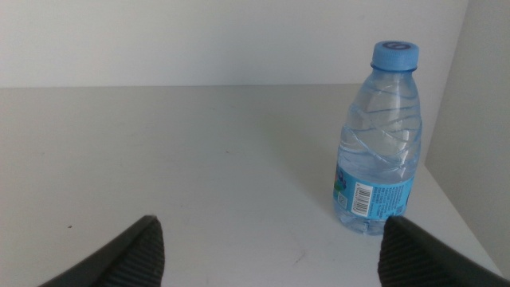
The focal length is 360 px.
Q1. Can you confirm the jaws are lined up with the blue cap at (395, 53) to within 4.6 centimeters?
A1. no

Q2. Find the distance between the bottle at (381, 130) and the camera. Round it.
A2. around 27 centimeters

Q3. left or right of the jaws: the bottle at (381, 130)
A3. right

